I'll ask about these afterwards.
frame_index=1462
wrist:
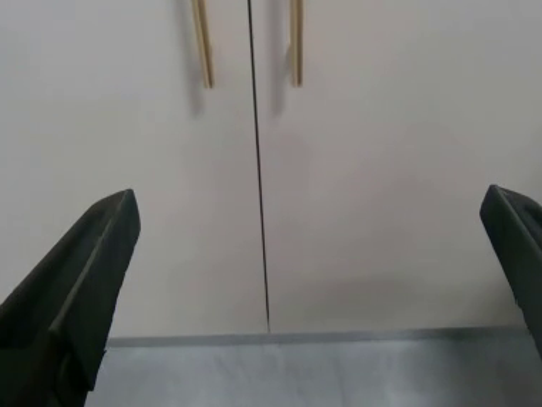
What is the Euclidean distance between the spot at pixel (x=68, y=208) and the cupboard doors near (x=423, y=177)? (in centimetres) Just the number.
43.1
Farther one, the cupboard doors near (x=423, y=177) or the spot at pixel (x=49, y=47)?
cupboard doors near (x=423, y=177)
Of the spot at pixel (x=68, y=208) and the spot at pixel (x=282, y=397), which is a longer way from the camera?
spot at pixel (x=282, y=397)
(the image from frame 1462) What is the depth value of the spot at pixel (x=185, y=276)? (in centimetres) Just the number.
66.4
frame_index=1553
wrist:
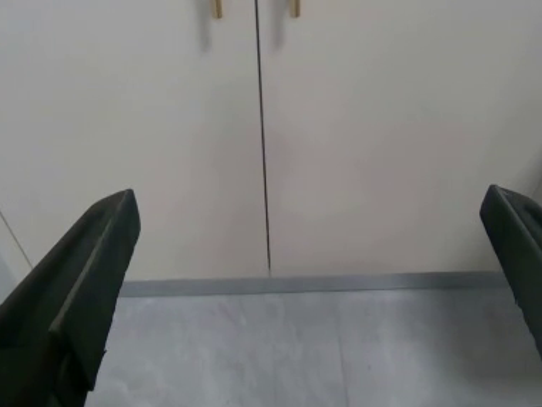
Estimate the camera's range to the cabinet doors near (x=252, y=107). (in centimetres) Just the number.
60.7
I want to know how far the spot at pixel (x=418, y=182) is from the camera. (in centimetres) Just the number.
70.0
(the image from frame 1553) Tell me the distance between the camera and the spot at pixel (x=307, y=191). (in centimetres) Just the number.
70.6
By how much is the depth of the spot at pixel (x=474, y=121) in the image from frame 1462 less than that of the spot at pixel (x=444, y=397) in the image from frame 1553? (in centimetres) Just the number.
27.0
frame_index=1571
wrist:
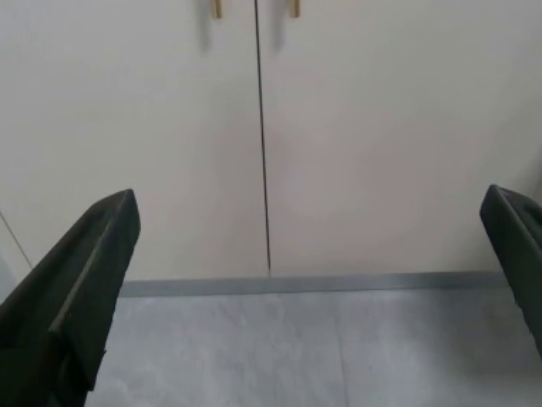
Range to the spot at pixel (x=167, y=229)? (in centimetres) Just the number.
74.9
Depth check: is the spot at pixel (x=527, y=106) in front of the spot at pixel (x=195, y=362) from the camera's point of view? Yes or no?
yes
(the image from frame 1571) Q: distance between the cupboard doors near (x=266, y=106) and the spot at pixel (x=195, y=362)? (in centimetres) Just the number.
49.6
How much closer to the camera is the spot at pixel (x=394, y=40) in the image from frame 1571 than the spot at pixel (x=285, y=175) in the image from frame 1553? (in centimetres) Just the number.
13.3
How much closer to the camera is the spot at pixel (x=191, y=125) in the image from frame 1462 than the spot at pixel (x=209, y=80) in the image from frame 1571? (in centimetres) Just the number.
8.5
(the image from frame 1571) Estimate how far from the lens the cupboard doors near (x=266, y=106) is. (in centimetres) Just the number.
60.7
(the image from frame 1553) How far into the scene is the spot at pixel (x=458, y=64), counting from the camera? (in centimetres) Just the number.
57.4
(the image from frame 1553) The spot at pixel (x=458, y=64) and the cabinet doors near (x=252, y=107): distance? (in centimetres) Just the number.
26.4
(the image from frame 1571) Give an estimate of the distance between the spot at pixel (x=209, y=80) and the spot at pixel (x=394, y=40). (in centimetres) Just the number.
22.8
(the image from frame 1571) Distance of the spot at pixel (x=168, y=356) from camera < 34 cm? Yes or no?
no
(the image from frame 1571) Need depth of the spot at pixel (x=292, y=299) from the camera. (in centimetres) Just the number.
93.6
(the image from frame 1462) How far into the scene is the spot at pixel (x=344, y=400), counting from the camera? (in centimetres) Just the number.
80.2
